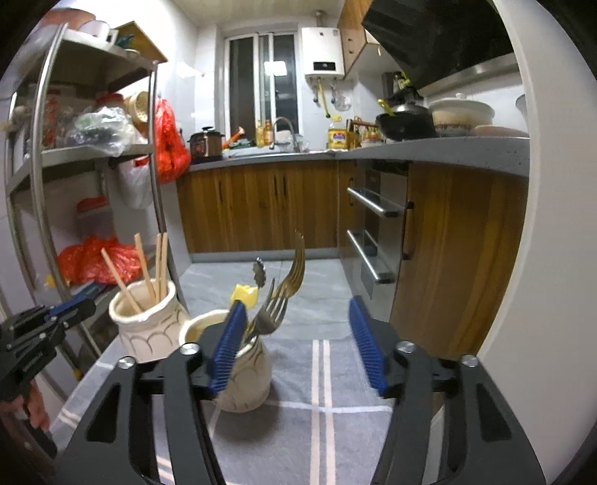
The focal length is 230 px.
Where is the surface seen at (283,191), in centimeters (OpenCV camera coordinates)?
(-11.3, -37.6, 155.8)

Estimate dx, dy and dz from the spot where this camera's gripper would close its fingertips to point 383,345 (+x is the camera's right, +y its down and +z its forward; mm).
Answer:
(31, 1, -51)

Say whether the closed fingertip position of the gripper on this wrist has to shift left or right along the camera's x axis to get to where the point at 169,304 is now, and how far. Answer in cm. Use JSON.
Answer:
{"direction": "left", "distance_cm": 12.6}

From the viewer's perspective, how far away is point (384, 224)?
2.292 feet

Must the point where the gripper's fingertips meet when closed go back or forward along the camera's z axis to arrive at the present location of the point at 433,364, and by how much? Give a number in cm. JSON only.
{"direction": "back", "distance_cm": 6.3}

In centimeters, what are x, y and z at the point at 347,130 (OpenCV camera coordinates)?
(39.4, -94.8, 168.3)

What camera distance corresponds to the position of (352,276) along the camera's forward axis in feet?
4.133

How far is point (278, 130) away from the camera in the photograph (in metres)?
1.921

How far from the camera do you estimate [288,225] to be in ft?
5.403

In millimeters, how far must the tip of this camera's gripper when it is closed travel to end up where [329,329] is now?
998

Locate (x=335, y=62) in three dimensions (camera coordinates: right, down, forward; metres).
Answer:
(0.317, -1.592, 1.502)

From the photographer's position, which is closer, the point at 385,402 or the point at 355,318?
the point at 355,318

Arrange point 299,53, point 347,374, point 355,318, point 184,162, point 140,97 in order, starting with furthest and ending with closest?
point 299,53, point 184,162, point 140,97, point 347,374, point 355,318

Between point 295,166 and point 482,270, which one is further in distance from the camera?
point 295,166

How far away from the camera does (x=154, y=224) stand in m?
1.232

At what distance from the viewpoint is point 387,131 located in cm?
93.6

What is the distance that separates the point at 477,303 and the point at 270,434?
0.328 metres

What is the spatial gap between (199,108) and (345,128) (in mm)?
1317

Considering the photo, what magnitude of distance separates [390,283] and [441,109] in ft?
1.923

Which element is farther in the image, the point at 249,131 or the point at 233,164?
the point at 249,131

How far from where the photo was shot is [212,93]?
162.4 centimetres

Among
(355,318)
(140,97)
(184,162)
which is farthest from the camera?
(184,162)

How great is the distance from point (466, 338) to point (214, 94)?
7.549 ft

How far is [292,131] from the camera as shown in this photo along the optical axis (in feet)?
6.077

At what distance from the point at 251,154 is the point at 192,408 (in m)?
2.123

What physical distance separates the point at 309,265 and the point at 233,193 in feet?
2.474

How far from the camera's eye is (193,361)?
6.9 centimetres
